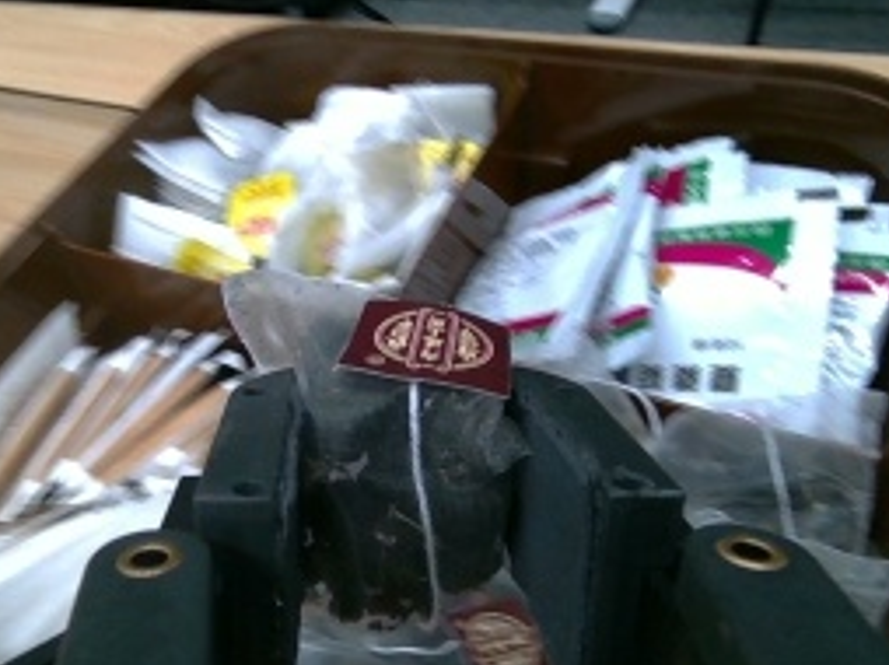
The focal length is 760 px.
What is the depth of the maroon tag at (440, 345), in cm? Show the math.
Real size ≈ 2.0 cm
Edge pixels: (356, 331), (508, 358)
Apparent size = √((508 − 356)² + (358 − 331)²) = 154 px
Distance = focal length × real size / apparent size = 760 × 2.0 / 154 = 9.9 cm
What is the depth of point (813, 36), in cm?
138.1
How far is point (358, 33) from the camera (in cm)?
28.8
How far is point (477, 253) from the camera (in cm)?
26.7
